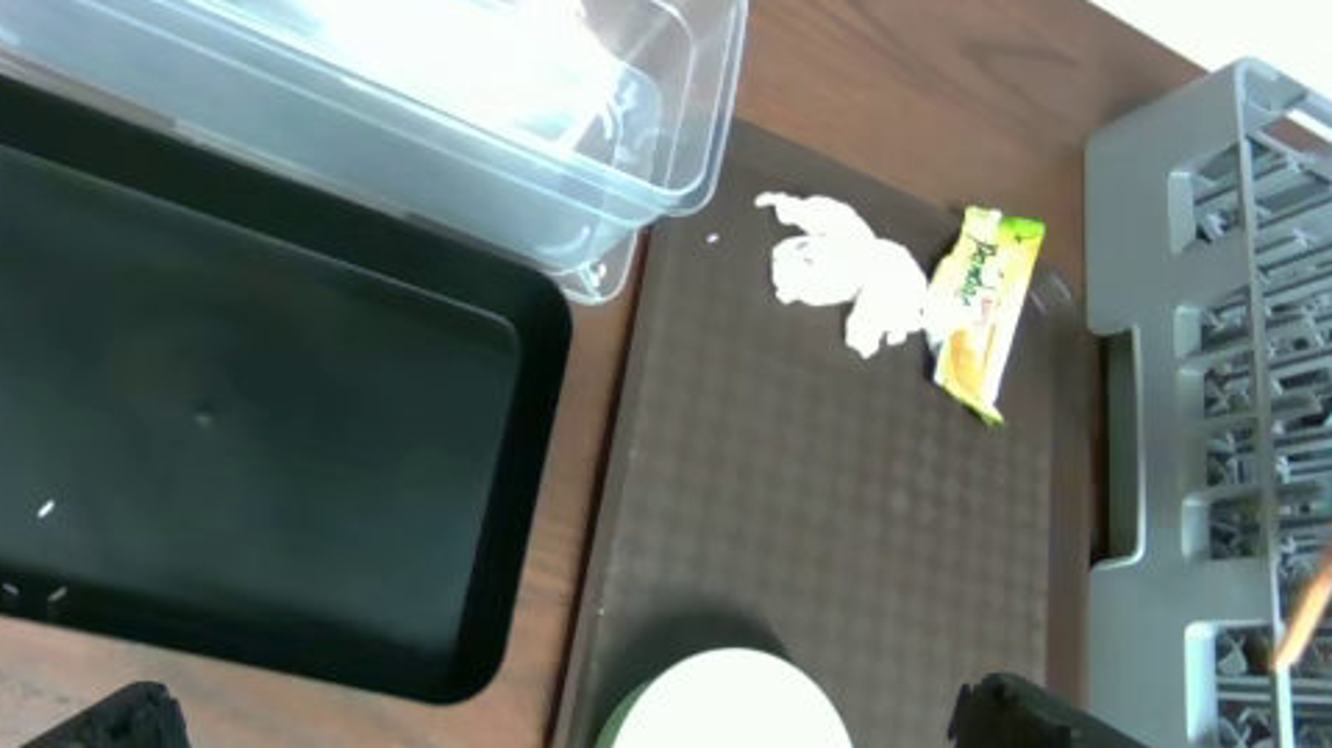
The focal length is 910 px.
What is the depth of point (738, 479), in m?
0.450
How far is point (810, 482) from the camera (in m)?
0.465
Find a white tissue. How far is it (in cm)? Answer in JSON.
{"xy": [841, 265], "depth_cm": 49.6}
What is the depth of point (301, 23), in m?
0.424
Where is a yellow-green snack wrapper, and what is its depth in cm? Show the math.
Location: (988, 268)
Endpoints: (956, 395), (998, 213)
Apparent span = √((998 - 956)² + (395 - 213)²) = 187 px
Physical span ≈ 11.2 cm
Depth = focal length · physical span / apparent span = 910 · 11.2 / 187 = 54.5 cm
